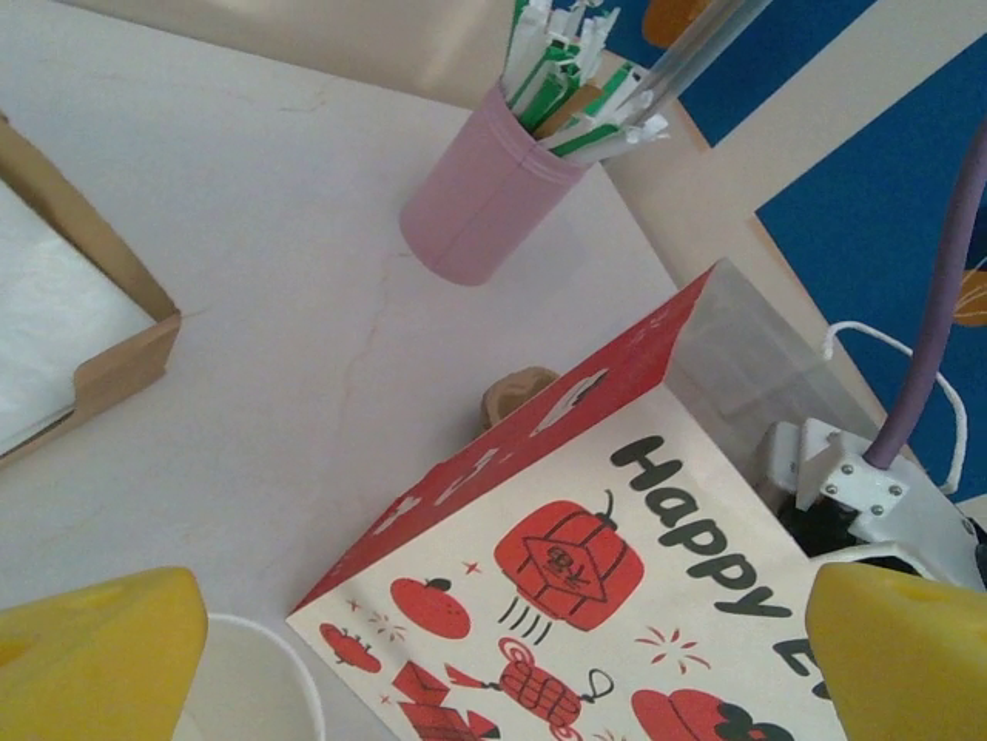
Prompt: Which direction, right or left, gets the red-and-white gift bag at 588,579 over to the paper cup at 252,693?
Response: left

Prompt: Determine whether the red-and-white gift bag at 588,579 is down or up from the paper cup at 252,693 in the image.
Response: up

